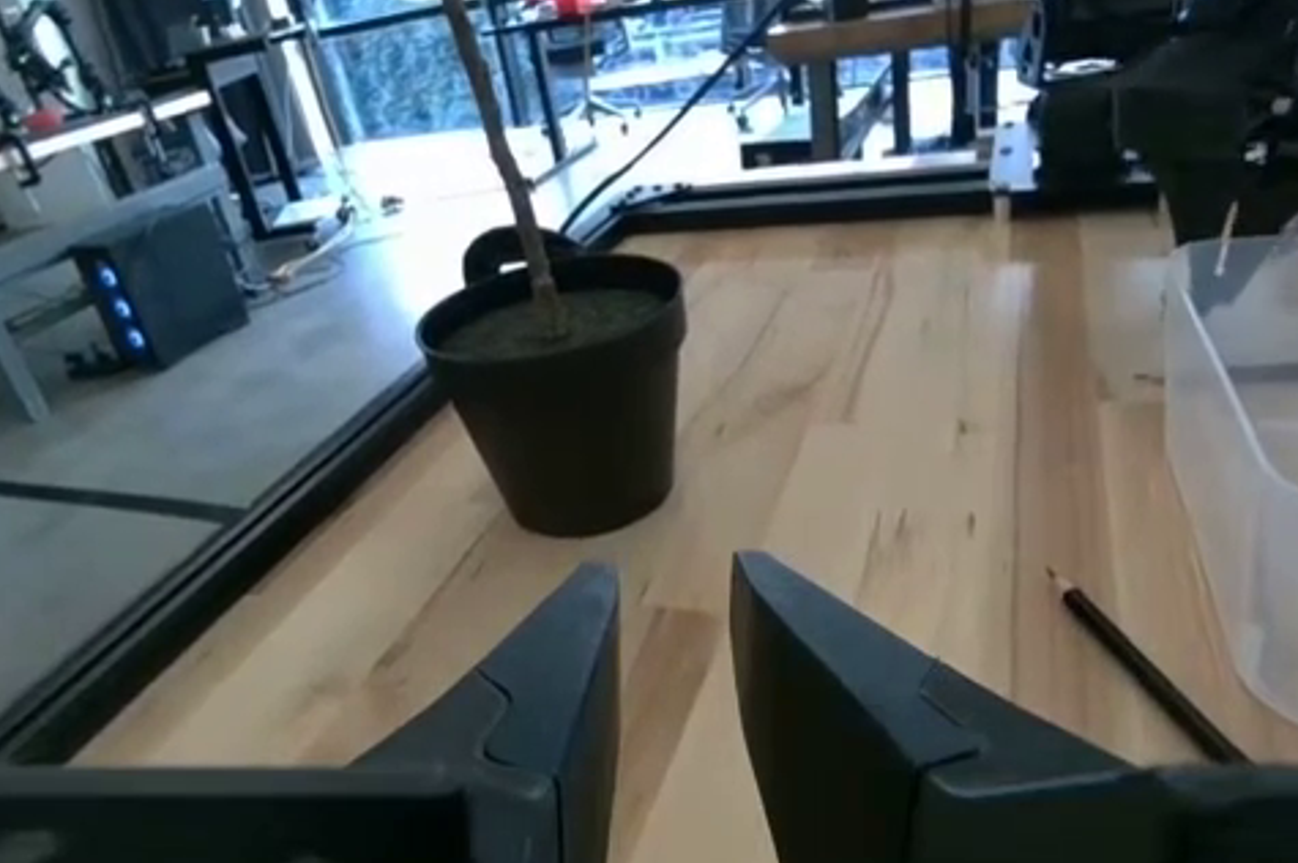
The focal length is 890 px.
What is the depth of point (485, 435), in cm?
38.2
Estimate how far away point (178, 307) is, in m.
3.304
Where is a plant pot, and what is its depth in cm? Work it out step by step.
Position in the image: (569, 405)
Edge pixels: (464, 425), (676, 372)
Apparent span = sqrt((676 - 464)^2 + (425 - 372)^2) = 219 px
Physical span ≈ 9.4 cm
Distance from the camera = focal length * physical span / apparent span = 890 * 9.4 / 219 = 38.2 cm
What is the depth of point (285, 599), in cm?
40.6
